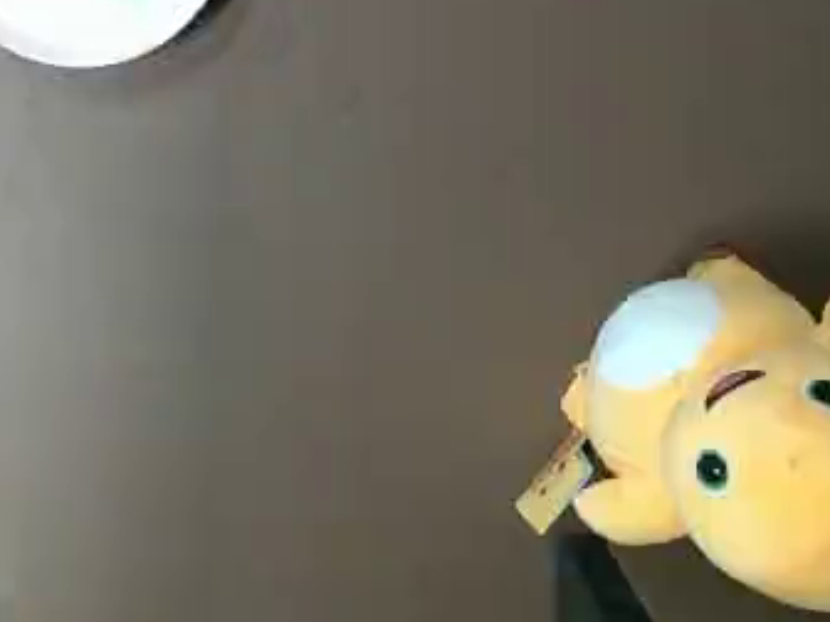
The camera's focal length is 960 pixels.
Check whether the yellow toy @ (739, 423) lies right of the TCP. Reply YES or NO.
YES
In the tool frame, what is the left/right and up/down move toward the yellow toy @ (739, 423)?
0.186 metres right, then 0.071 metres down
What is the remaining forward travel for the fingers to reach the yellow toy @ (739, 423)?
0.258 metres
